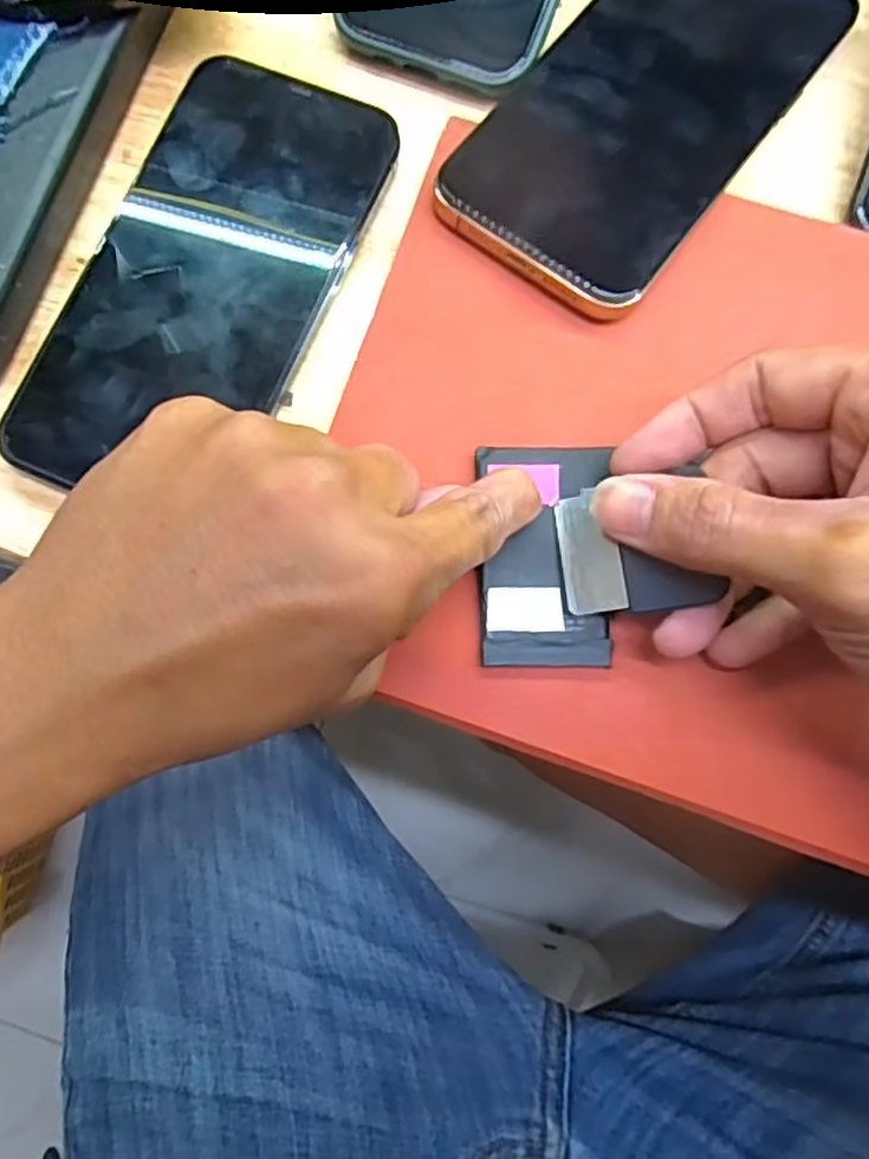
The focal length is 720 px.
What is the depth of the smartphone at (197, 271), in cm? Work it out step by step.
Edge pixels: (294, 77), (69, 488)
Real span across the line of sight ≈ 15.0 cm
Span in pixels = sqrt((294 - 69)^2 + (488 - 77)^2) = 469 px
Distance = focal length * real span / span in pixels = 720 * 15.0 / 469 = 23.0 cm
